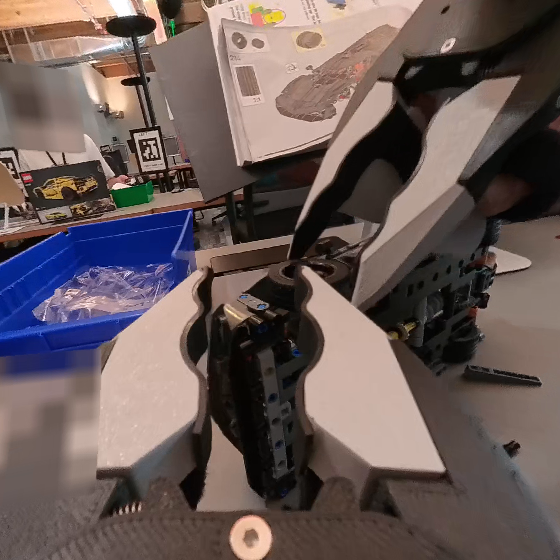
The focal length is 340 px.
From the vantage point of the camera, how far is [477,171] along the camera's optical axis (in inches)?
5.05

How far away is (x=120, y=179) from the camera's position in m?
2.171

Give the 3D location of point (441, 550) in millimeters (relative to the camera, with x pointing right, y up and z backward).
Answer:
(23, -39, -47)

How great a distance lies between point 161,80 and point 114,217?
133.4 centimetres

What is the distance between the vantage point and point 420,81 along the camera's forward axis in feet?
0.566

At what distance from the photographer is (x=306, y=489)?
19.1cm

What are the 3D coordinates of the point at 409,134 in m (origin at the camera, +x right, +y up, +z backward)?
(0.064, 0.073, -0.185)

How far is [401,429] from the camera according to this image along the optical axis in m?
0.069

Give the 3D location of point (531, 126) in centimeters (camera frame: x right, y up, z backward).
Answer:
(8.3, 5.0, -12.5)

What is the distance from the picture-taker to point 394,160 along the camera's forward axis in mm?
193

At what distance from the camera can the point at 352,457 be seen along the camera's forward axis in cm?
6.3

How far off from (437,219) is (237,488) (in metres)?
0.185

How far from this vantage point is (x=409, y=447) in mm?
65

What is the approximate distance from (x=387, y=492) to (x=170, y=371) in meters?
0.053

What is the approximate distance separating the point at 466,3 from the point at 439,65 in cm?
2.3

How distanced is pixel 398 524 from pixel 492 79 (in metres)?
0.153

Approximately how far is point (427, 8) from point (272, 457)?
233mm

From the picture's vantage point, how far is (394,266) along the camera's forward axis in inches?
5.69
